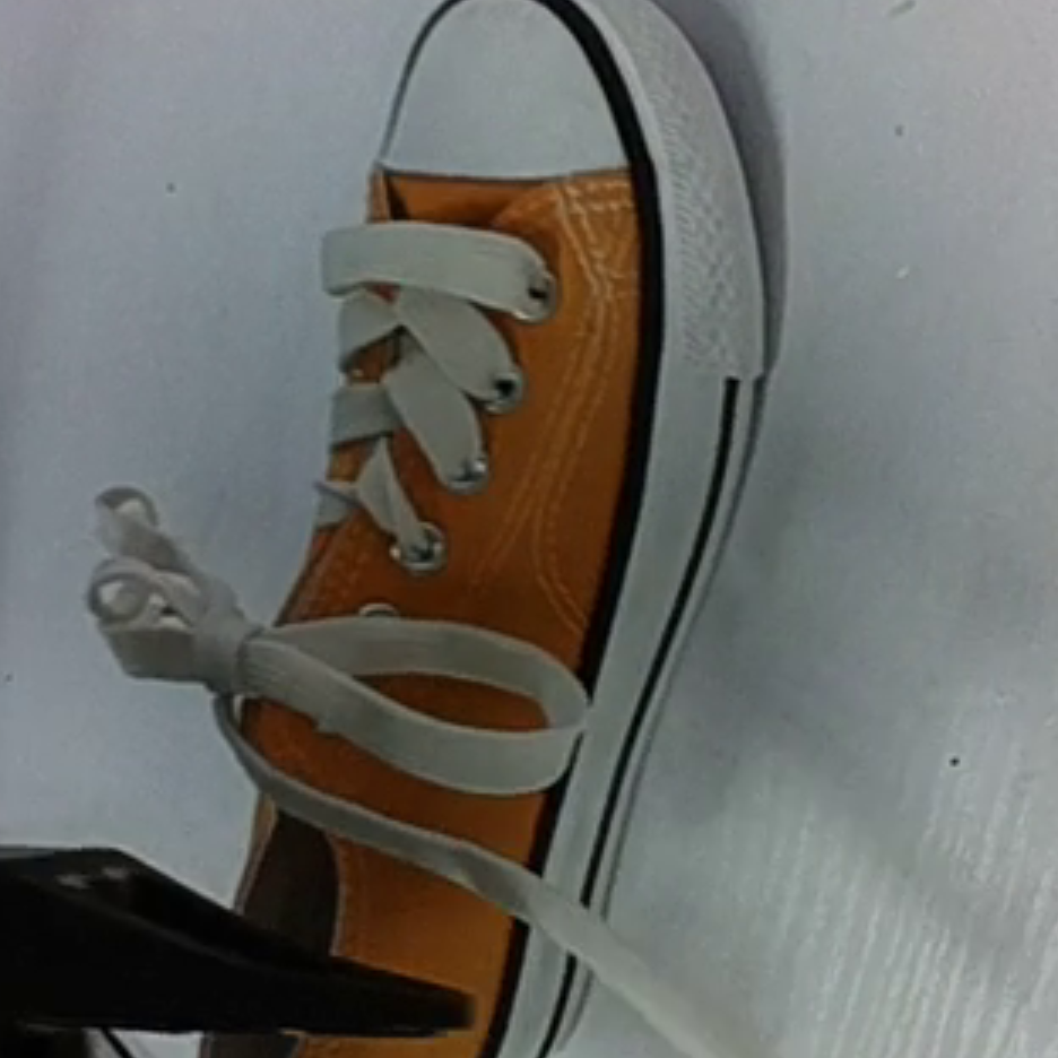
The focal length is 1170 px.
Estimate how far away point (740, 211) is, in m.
0.203
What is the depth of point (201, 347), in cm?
36.3
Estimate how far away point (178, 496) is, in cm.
37.4
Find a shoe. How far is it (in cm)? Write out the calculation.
Position in the image: (547, 286)
Edges: (106, 634), (709, 568)
Apparent span = √((709 − 106)² + (634 − 568)²) = 607 px
Actual span ≈ 11.4 cm
Depth = focal length × actual span / apparent span = 1170 × 11.4 / 607 = 22.0 cm
